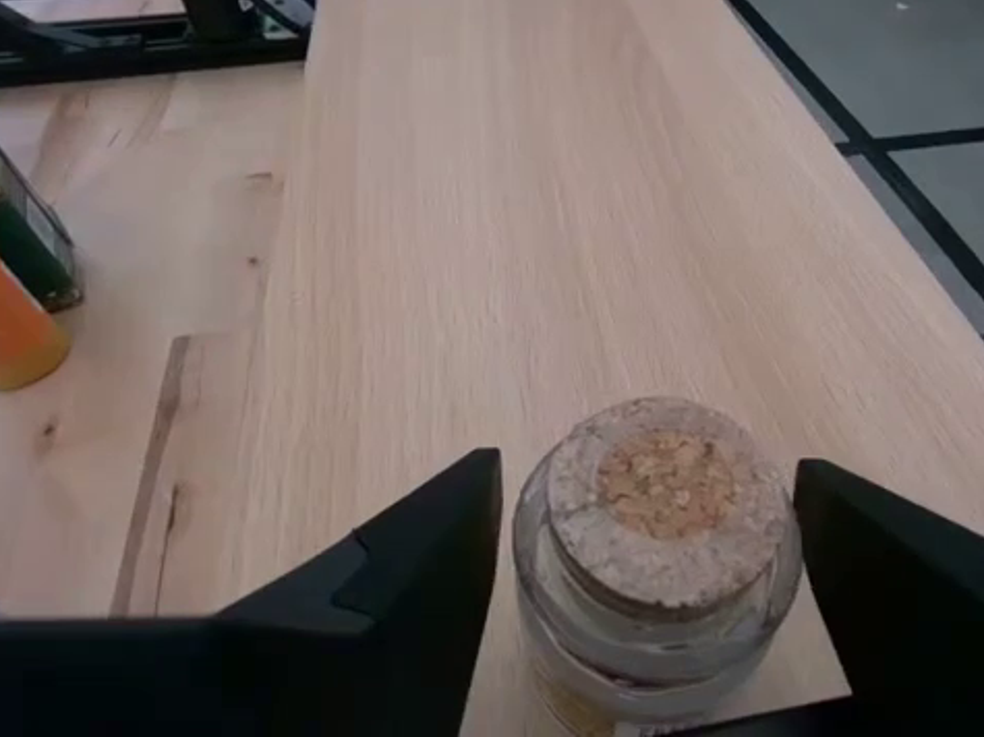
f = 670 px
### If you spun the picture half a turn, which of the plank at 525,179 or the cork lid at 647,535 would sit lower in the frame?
the plank

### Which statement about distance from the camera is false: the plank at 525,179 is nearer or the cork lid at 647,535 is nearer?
the plank is nearer

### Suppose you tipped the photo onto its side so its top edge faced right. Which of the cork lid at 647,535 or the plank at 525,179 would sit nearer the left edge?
the cork lid

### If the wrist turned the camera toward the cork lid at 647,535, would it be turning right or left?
right

